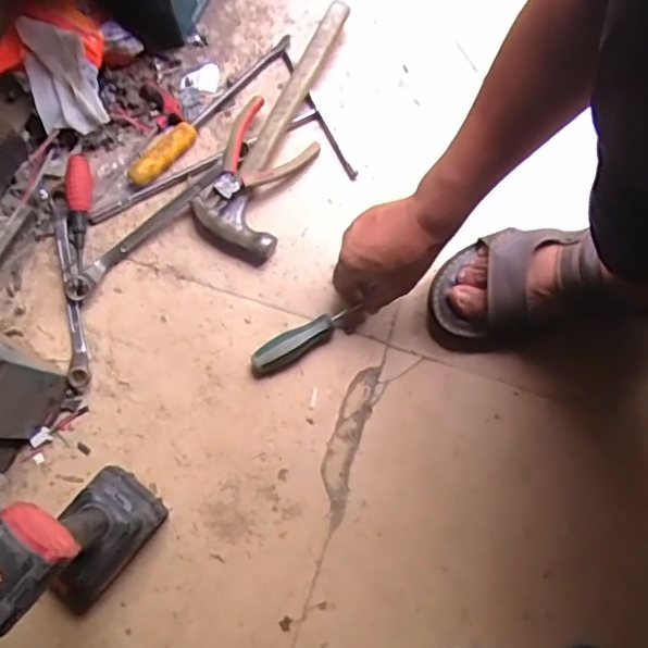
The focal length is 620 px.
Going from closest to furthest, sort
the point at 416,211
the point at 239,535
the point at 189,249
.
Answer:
the point at 416,211
the point at 239,535
the point at 189,249

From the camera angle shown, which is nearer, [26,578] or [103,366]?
[26,578]

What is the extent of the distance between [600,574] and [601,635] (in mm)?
57

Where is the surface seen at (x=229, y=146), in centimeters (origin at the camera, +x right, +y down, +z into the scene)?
(-10.7, -20.3, 70.6)

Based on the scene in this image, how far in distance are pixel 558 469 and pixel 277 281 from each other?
0.36 metres

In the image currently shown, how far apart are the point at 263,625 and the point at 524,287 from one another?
431 millimetres

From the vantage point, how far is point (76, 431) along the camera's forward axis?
658 millimetres

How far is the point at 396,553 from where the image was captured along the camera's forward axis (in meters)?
0.64

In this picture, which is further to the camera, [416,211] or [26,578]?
[416,211]

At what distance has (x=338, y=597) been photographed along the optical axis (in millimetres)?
629

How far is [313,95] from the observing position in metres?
0.74

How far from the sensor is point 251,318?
685 mm

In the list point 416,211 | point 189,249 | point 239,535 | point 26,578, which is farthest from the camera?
point 189,249

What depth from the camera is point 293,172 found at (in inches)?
28.07

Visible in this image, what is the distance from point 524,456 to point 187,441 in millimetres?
359

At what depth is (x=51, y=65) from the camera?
26.74 inches

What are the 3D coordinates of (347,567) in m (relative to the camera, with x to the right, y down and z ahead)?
(0.024, 0.250, 0.635)

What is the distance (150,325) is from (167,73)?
0.32m

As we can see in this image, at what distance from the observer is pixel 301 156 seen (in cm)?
71.8

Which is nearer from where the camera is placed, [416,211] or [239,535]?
[416,211]

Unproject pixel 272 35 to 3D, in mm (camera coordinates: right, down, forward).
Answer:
(-64, -358, 768)

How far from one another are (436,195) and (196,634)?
48.8 cm

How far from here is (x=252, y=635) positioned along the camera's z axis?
24.49 inches
